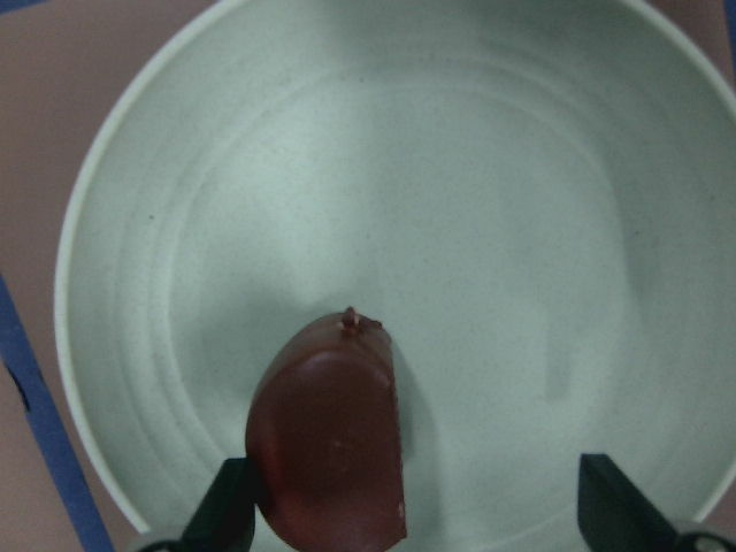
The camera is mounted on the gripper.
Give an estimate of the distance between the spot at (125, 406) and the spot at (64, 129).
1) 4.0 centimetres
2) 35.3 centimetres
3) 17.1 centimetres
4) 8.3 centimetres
4)
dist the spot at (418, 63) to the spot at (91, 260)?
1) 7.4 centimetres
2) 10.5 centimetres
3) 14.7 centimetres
2)
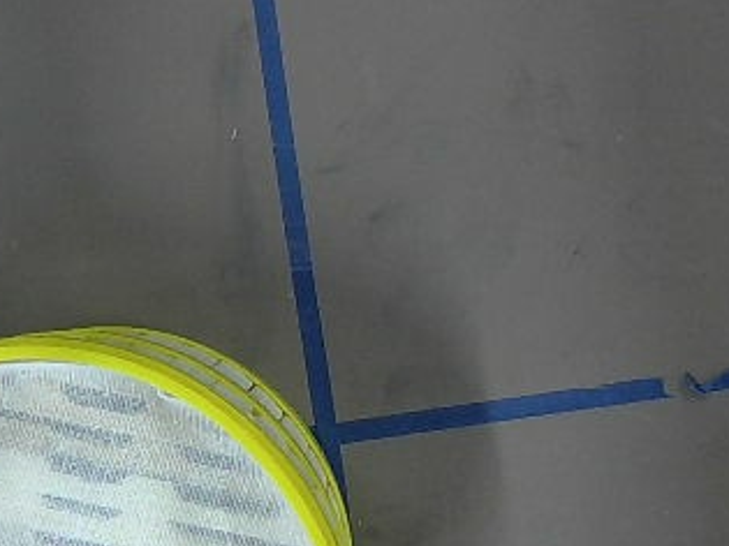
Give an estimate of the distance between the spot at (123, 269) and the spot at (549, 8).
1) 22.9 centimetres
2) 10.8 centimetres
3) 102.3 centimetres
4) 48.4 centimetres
1)
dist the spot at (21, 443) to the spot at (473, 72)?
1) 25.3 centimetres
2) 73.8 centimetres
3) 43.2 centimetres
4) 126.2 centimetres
1)
